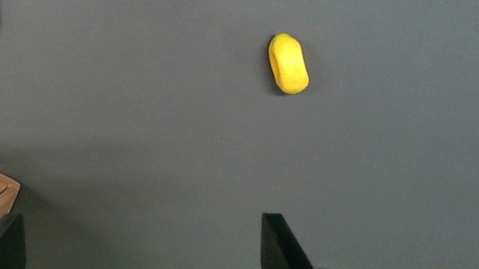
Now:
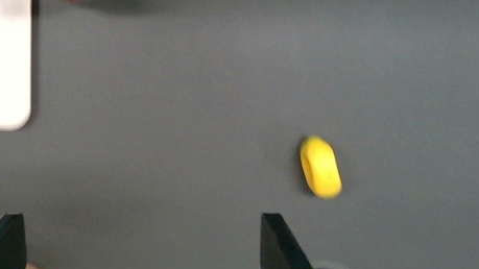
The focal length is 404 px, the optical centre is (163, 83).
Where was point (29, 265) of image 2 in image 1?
[5, 175]
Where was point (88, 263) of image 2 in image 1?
[62, 171]
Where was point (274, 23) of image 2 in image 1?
out of view
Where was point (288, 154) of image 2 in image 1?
[256, 53]
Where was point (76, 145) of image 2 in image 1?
[42, 54]
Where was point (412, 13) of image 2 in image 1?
out of view
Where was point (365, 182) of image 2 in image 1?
[335, 79]
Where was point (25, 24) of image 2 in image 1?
out of view
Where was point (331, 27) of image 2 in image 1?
out of view
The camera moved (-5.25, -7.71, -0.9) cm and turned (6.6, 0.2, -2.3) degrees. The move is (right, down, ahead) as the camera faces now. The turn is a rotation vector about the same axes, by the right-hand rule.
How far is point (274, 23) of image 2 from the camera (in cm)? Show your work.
In image 1: out of view, so can't triangulate
Estimated depth: about 59.1 cm
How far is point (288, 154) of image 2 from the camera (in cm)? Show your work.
In image 1: (256, 53)
Lens distortion: small
With the camera's turn undone = (256, 53) rotated by (-6.6, -0.2, 2.3) degrees = (255, 103)
Parallax in y = 103 - 154 = -51 px
Pixels from centre = 103 - 83 = 20 px
Depth = (focal length * move down - pixels from centre * move ahead) / parallax = (404 * (-7.71) - 20 * (-0.9)) / (-51) = (-3114.84 - (-18)) / (-51) = -3096.84 / (-51) = 60.7 cm
